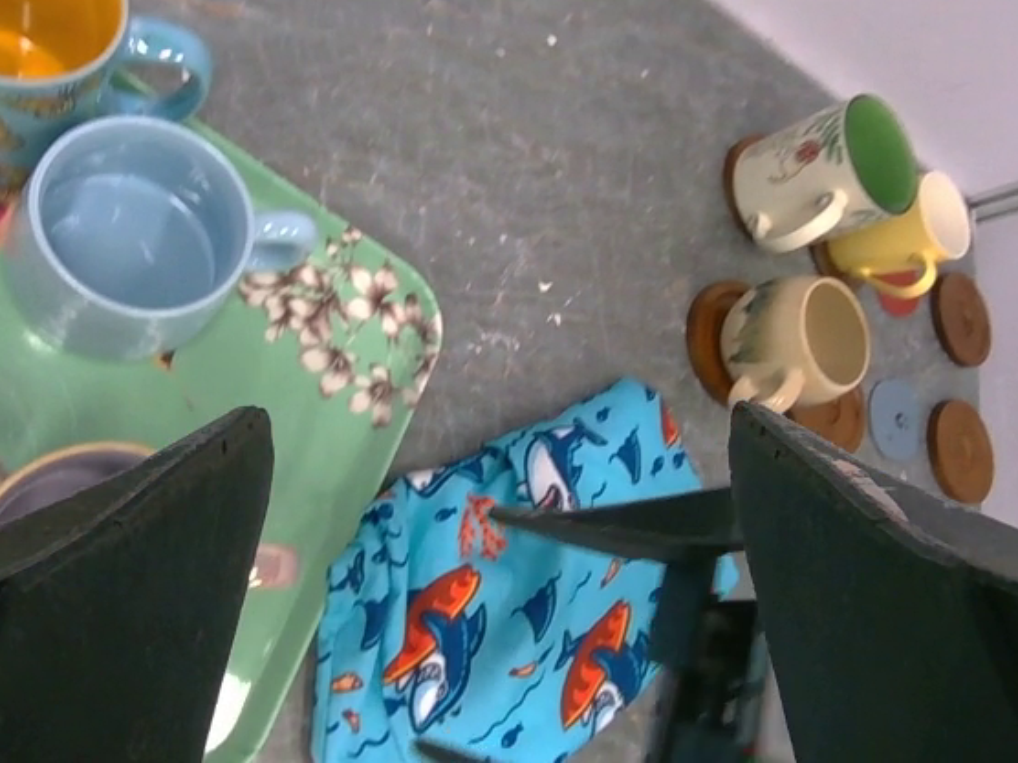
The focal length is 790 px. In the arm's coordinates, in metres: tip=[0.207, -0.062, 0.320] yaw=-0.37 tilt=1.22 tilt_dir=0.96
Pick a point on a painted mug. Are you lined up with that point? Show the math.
Painted mug: pixel (11, 32)
Where the gripper would land if lowered straight down: (168, 500)
Offset right in the picture ≈ -0.097 m
Offset up in the picture ≈ 0.212 m
Picture right, in the arm's axes = (cos(yaw), sin(yaw)) = (cos(-0.37), sin(-0.37)) = (0.932, -0.362)
Picture up, in the arm's axes = (-sin(yaw), cos(yaw)) = (0.362, 0.932)
Move = offset right × picture right + offset up × picture up = -0.097 × (0.932, -0.362) + 0.212 × (0.362, 0.932) = (-0.014, 0.233) m
New position = tip + move = (0.207, -0.062) + (-0.014, 0.233) = (0.193, 0.171) m
Distance to move = √((-0.014)² + 0.233²) = 0.233 m
Lined up (within 0.02 m)? 0.233 ≥ 0.02, so no
